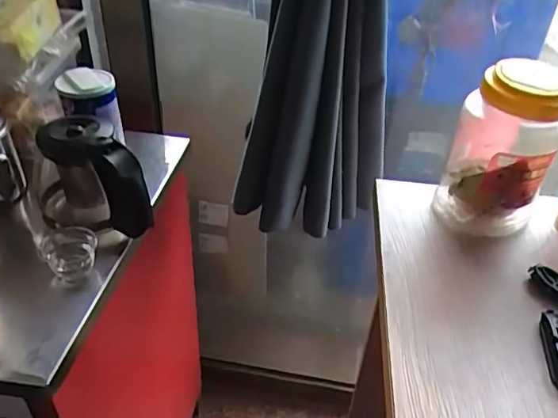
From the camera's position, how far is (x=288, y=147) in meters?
0.751

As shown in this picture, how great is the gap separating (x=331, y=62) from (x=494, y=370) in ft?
1.316

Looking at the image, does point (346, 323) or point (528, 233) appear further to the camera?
point (346, 323)

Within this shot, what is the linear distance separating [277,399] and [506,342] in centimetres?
83.8

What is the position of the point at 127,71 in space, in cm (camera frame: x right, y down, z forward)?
(-19.0, -17.3, 67.5)

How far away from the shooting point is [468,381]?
0.413 m

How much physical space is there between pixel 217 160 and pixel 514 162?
2.059 feet

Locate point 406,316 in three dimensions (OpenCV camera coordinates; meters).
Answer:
(0.117, 0.098, 0.473)

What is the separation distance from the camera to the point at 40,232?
0.643 metres

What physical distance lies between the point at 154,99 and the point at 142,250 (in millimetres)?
224

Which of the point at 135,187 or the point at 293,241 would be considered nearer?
the point at 135,187

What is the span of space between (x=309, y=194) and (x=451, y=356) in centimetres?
38.8

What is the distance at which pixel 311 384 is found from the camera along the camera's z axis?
3.914 feet

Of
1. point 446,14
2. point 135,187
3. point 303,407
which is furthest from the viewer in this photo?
point 303,407

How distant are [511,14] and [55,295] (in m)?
0.846

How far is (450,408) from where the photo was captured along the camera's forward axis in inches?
15.55

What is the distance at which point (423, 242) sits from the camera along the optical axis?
0.556 metres

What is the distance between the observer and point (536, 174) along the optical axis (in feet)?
1.678

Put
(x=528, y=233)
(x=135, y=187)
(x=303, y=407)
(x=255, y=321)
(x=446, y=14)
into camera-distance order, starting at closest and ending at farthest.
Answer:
1. (x=135, y=187)
2. (x=528, y=233)
3. (x=446, y=14)
4. (x=303, y=407)
5. (x=255, y=321)

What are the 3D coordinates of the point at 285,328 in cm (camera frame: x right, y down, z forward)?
(1.8, 29.8, 130.3)

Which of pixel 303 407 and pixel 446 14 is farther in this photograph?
pixel 303 407

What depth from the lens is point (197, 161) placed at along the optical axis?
103.5cm

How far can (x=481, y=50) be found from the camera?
3.412ft
